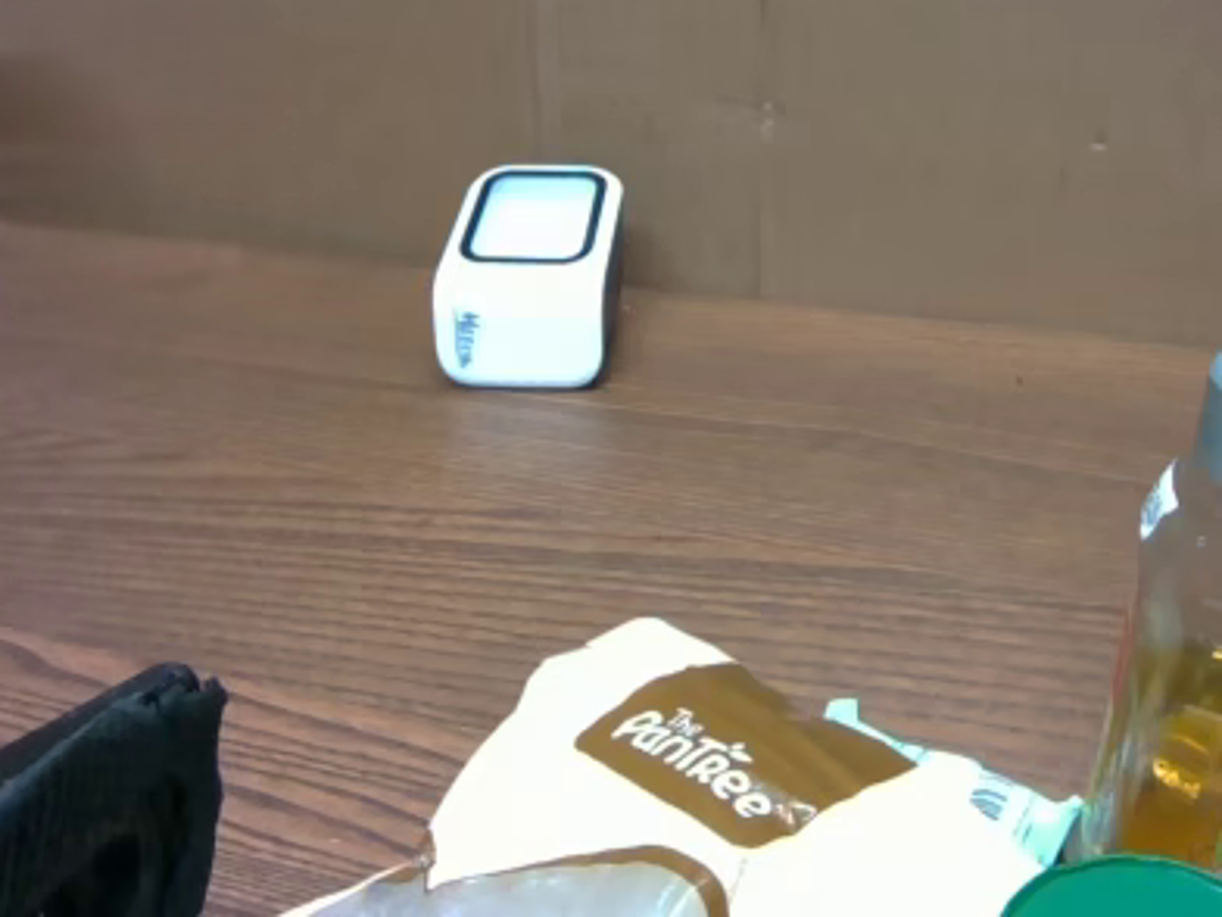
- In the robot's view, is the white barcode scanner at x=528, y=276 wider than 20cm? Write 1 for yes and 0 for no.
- 0
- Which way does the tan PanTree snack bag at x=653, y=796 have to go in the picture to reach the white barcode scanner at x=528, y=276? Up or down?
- Up.
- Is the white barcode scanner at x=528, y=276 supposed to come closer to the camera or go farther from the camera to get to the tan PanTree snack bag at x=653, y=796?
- Closer.
